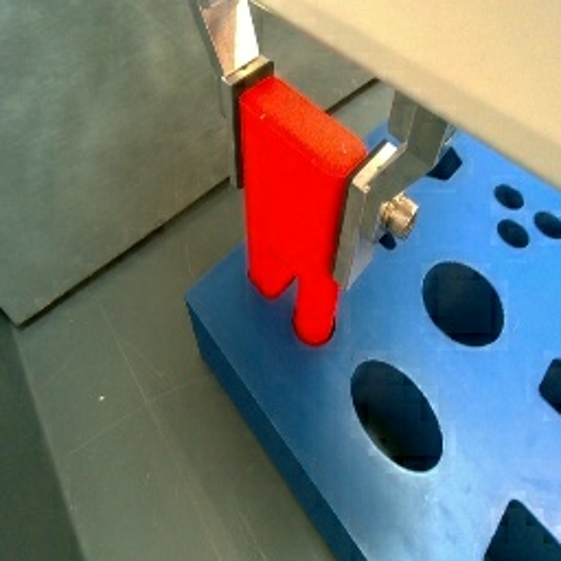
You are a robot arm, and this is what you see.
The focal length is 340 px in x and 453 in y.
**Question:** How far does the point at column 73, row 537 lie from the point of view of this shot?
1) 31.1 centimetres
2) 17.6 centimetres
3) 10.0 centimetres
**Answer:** 2) 17.6 centimetres

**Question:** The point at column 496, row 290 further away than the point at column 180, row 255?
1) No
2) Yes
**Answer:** 1) No

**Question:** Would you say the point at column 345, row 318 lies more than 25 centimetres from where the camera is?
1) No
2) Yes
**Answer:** 1) No

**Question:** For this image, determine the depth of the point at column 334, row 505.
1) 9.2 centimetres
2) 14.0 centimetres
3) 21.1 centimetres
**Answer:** 2) 14.0 centimetres

